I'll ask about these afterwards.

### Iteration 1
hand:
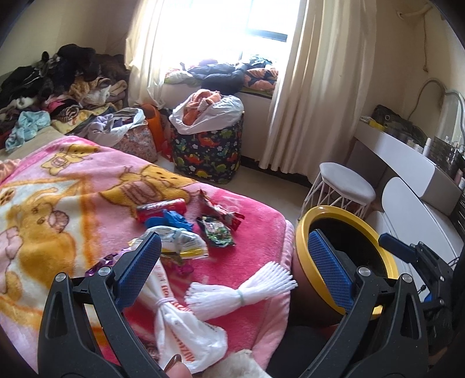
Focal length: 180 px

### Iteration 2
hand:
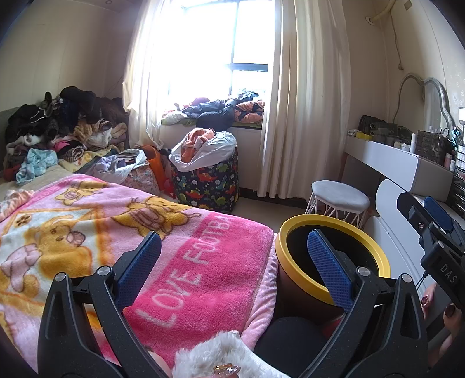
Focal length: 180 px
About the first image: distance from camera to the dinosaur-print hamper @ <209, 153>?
117.0 centimetres.
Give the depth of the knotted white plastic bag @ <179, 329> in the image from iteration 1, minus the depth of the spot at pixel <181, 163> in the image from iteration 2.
-105.3 centimetres.
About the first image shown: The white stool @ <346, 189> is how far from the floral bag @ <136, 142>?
137.4 centimetres.
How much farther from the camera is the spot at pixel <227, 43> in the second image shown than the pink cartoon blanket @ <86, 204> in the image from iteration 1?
153.3 centimetres.
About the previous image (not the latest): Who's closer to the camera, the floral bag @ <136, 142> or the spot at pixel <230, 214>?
The spot at pixel <230, 214>.
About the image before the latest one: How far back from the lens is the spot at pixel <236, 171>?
141.6 centimetres.
